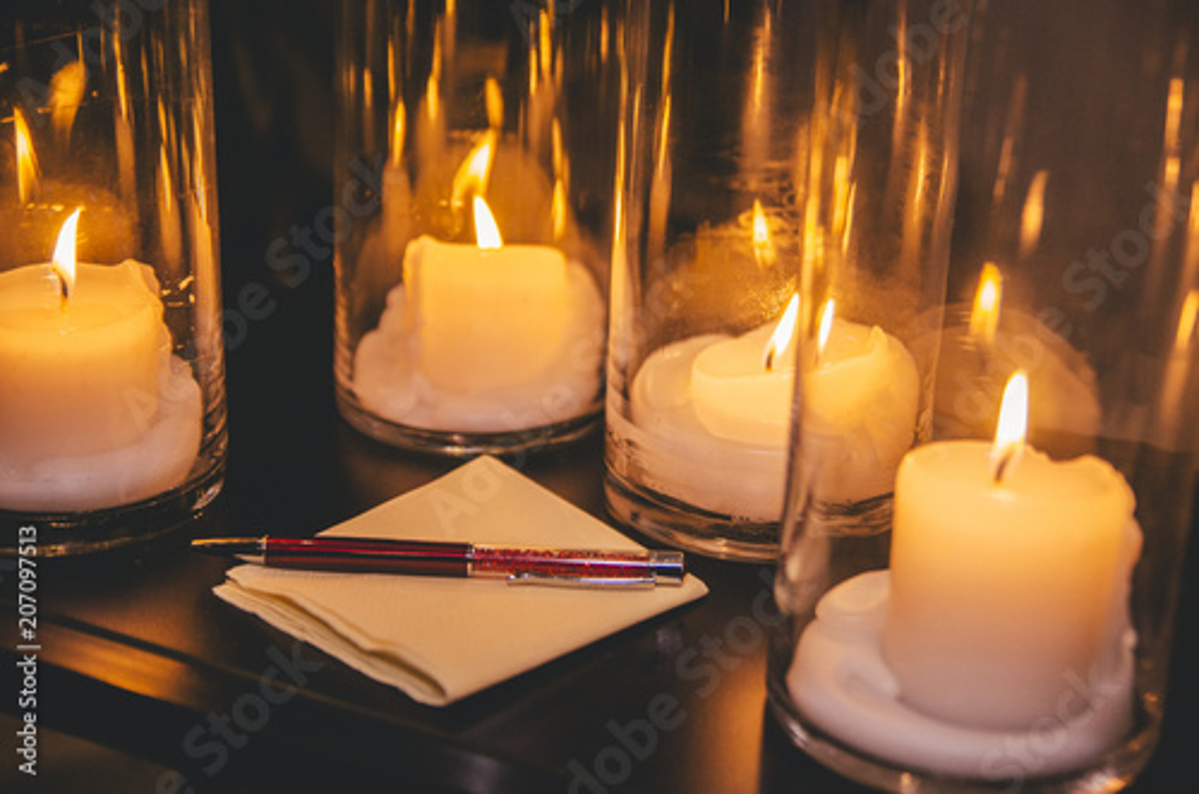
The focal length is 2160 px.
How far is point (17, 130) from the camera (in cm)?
63.1
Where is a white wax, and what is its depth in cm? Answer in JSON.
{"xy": [931, 742], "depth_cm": 51.8}
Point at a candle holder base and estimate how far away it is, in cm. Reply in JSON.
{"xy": [464, 437], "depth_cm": 70.6}
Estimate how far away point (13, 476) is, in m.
0.621
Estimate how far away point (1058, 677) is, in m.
0.523
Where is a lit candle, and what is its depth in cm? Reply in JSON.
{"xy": [1005, 576], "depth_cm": 51.4}
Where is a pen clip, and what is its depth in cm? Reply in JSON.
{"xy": [583, 581], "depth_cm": 60.5}
